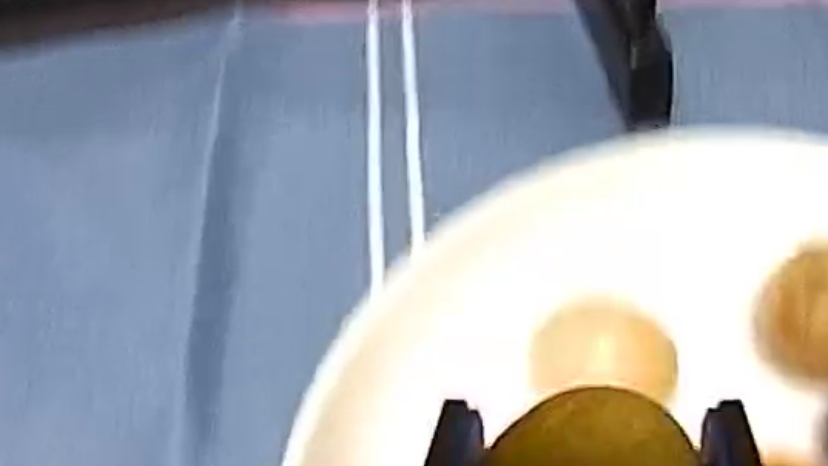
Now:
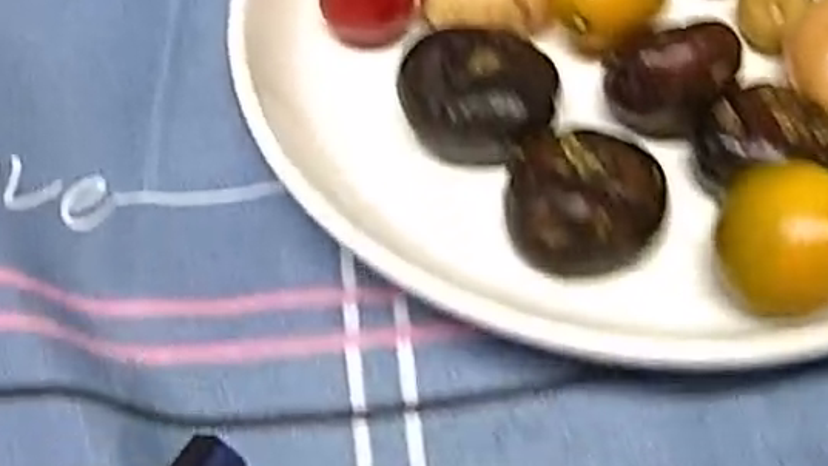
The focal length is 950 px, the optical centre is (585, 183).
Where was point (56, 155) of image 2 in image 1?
out of view
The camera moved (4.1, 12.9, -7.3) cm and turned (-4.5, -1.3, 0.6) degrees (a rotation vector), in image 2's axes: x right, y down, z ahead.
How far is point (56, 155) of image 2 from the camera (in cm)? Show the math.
Match in image 1: out of view, so can't triangulate
Depth by eye ≈ 26.5 cm
